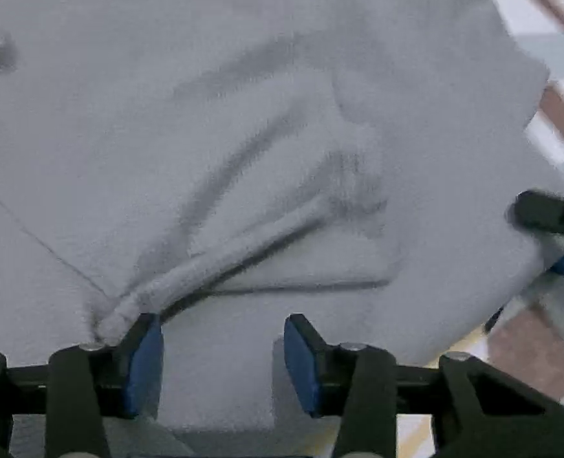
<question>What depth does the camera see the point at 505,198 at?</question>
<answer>24.3 cm</answer>
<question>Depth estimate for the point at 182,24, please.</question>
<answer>24.7 cm</answer>
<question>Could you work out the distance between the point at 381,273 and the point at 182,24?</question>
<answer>16.9 cm</answer>
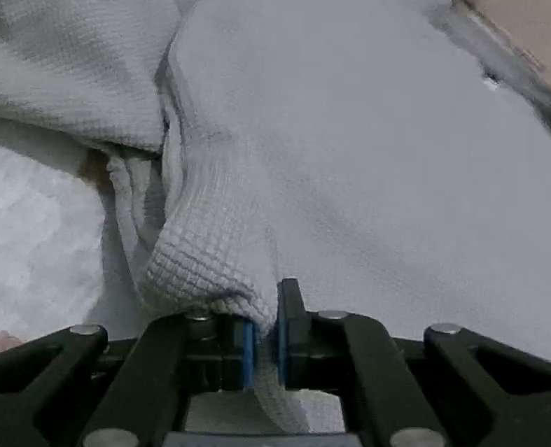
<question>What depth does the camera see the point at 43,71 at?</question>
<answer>18.1 cm</answer>
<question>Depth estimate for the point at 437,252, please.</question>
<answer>26.4 cm</answer>
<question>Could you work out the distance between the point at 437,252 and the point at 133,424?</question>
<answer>22.3 cm</answer>
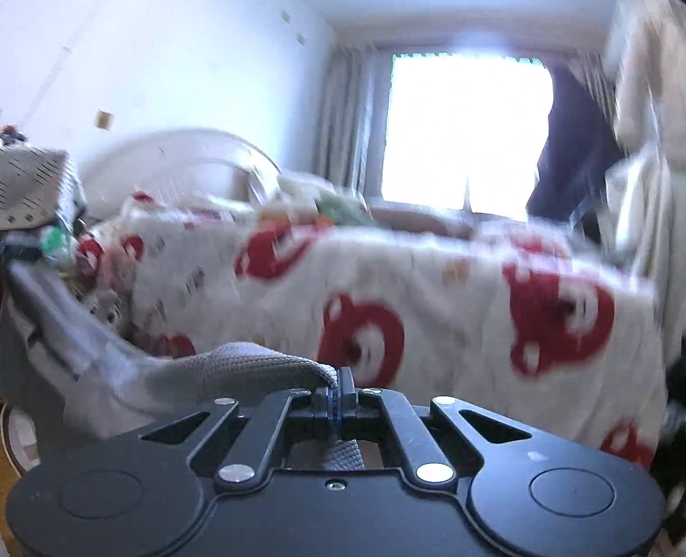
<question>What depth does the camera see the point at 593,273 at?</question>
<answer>49.7 cm</answer>
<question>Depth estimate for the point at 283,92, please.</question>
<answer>239.6 cm</answer>
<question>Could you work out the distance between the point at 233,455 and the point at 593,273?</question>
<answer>66.0 cm</answer>
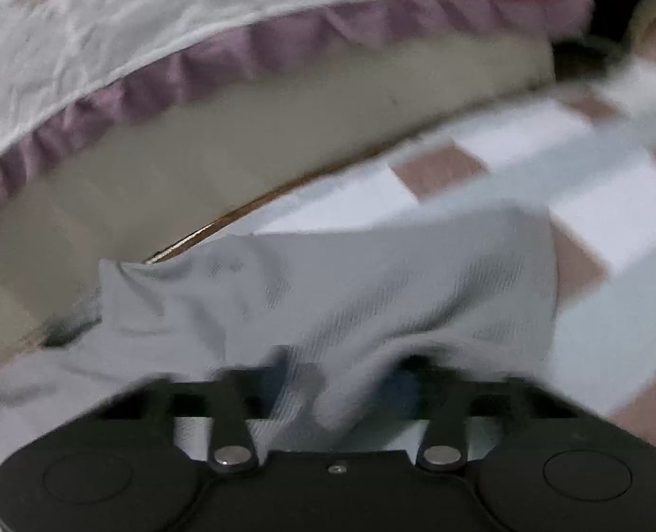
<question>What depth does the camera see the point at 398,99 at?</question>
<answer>32.5 cm</answer>
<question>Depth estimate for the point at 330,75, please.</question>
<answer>29.5 cm</answer>
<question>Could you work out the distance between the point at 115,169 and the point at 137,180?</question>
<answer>2.7 cm</answer>
